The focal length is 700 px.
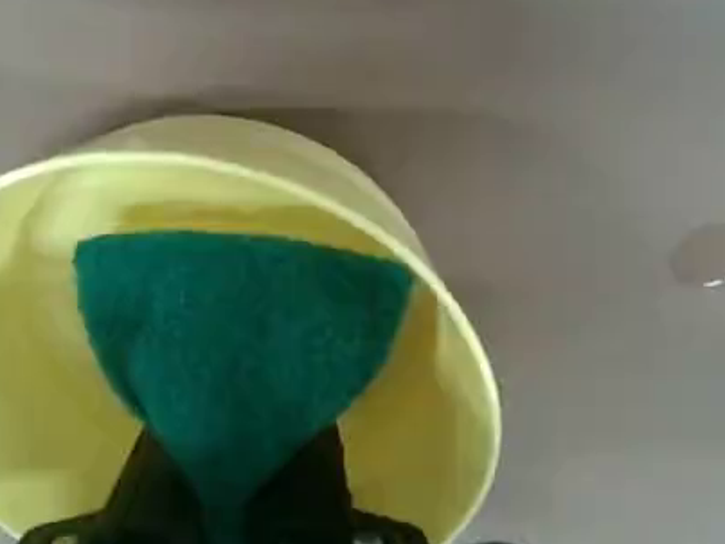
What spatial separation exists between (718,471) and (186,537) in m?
0.15

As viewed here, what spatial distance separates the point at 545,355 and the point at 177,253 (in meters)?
0.10

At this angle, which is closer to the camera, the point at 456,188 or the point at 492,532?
the point at 456,188

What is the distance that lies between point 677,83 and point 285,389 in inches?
3.81

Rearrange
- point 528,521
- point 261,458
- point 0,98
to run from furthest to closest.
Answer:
1. point 528,521
2. point 0,98
3. point 261,458

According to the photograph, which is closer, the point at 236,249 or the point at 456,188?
the point at 236,249

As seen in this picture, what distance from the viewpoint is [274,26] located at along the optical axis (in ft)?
0.45

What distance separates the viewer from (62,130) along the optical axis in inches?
5.87

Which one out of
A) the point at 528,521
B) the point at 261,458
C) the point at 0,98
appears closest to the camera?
the point at 261,458

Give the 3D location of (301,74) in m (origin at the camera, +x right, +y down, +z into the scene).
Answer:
(-0.013, -0.041, 0.142)

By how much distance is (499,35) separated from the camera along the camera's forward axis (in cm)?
13.7

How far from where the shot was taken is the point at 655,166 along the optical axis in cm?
15.2

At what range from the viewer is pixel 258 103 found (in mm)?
146

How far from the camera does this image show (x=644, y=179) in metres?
0.15

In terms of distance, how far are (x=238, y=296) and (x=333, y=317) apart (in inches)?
0.70

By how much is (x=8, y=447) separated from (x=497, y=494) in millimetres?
134

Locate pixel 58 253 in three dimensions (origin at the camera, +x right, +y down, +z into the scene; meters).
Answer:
(-0.073, -0.004, 0.160)

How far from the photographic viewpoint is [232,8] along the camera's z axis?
135 mm

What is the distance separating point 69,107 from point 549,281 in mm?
117

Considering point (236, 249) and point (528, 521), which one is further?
point (528, 521)

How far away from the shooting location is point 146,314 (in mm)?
124

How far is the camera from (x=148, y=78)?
0.14 m

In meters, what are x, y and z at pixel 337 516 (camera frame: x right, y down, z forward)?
(-0.004, 0.039, 0.112)
